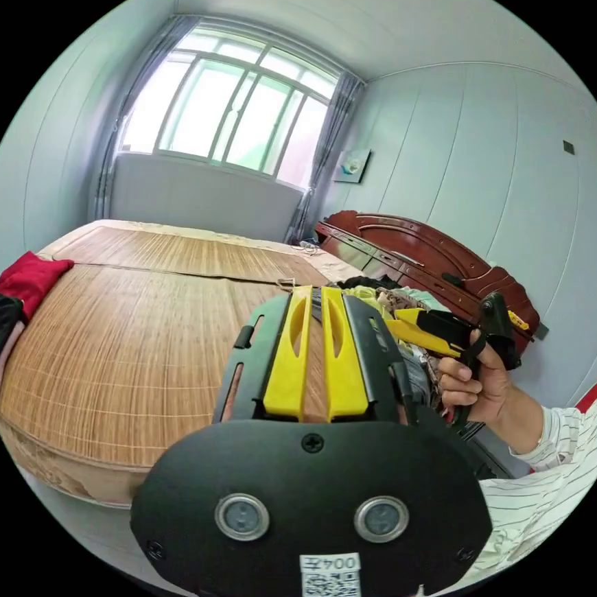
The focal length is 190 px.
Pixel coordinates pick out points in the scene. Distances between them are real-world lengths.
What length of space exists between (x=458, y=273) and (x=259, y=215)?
8.092 feet

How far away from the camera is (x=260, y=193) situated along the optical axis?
241.1cm

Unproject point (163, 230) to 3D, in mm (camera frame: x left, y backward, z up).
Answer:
(1146, -1353, 560)

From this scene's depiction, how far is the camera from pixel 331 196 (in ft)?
8.613

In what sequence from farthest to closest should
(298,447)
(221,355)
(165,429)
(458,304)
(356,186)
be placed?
(356,186) > (458,304) > (221,355) > (165,429) > (298,447)

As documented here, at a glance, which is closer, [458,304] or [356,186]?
[458,304]

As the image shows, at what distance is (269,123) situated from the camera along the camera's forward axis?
200.4 centimetres

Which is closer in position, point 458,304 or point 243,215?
point 458,304

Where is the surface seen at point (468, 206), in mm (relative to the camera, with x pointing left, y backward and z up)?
(-1382, -1085, 749)

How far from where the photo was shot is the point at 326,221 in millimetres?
2563

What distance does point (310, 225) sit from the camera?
2917 millimetres

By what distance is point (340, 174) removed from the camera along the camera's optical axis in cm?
242.1

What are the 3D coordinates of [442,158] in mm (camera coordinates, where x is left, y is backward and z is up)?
(-1336, -1204, 1320)

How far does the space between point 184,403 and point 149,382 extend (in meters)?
0.102

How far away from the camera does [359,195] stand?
217.5 centimetres

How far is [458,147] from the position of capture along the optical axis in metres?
1.033

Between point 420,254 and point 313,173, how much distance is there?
2040mm

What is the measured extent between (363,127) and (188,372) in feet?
10.809

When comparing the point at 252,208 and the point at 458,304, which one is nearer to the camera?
the point at 458,304

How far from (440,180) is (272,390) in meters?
2.090

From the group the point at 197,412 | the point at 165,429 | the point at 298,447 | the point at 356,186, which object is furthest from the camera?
the point at 356,186

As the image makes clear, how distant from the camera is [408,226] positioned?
1536mm

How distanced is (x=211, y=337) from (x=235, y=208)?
7.566ft
